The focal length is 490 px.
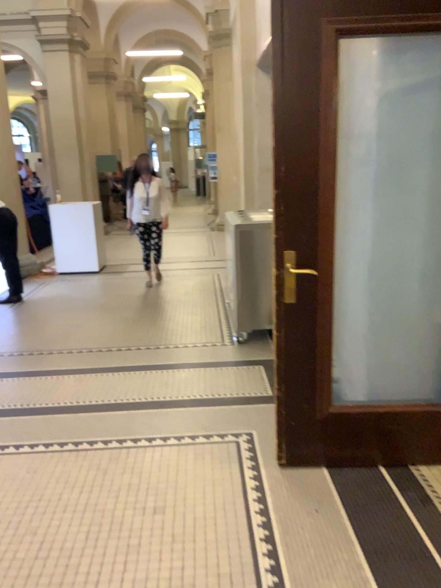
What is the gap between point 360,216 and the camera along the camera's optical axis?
2.55 metres

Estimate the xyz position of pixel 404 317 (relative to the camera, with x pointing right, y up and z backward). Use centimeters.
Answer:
(93, -15, -249)

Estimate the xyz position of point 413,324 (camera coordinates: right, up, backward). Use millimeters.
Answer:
(975, -183, -2479)

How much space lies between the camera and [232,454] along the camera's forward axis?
99.8 inches

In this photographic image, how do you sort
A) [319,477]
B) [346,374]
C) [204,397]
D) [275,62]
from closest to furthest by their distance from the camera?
1. [275,62]
2. [319,477]
3. [346,374]
4. [204,397]

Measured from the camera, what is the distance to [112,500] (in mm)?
2213

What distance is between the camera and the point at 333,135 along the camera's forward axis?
2.07m

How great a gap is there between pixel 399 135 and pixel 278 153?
0.61 metres

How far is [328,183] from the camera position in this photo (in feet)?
6.85

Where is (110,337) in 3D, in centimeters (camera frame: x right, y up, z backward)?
(-96, -44, -434)

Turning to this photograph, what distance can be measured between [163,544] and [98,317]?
320 centimetres

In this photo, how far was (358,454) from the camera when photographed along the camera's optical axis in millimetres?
2416

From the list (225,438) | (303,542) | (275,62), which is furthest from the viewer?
(225,438)

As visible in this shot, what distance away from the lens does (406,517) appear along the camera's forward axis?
6.72 ft

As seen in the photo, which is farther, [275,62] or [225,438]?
[225,438]

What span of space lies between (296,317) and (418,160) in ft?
3.06

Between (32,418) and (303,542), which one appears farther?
(32,418)

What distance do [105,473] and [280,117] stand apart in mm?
1853

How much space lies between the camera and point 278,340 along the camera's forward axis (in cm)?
232

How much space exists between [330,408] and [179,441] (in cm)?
86

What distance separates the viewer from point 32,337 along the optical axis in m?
4.38

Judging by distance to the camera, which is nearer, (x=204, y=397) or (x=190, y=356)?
(x=204, y=397)

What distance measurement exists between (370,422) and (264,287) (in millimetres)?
1821
